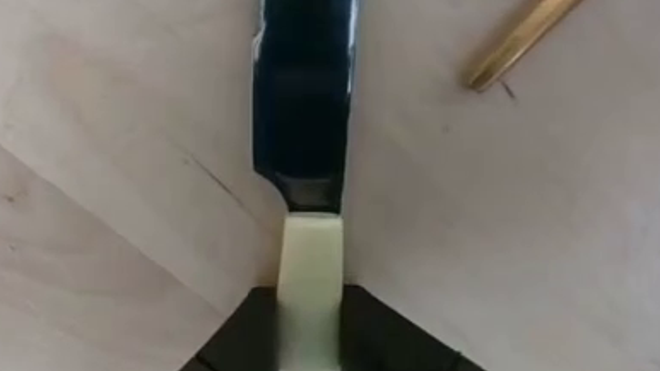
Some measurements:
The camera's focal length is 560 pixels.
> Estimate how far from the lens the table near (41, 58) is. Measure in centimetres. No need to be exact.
8 centimetres.
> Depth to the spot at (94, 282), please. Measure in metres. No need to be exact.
It's 0.09 metres away.
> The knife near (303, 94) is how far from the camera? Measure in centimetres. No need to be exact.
It's 8 centimetres away.
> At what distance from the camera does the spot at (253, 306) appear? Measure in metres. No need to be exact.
Somewhere near 0.09 metres.
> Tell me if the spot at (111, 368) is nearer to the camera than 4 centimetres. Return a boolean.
false
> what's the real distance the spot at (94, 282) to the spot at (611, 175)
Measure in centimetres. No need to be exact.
About 9 centimetres, straight-line.
